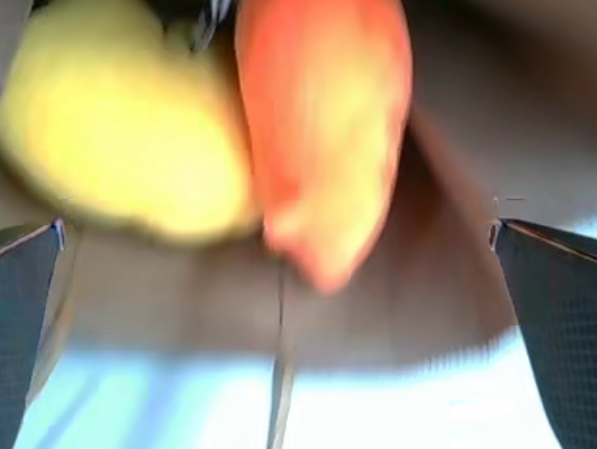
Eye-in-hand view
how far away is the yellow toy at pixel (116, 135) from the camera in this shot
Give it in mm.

160 millimeters.

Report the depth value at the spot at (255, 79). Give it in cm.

16.4 centimeters.

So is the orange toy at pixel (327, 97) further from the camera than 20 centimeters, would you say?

No.

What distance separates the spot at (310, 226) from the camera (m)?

0.165 meters.

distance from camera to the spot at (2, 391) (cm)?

7.7 centimeters.

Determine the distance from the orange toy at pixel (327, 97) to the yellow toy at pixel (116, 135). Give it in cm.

5.7 centimeters.

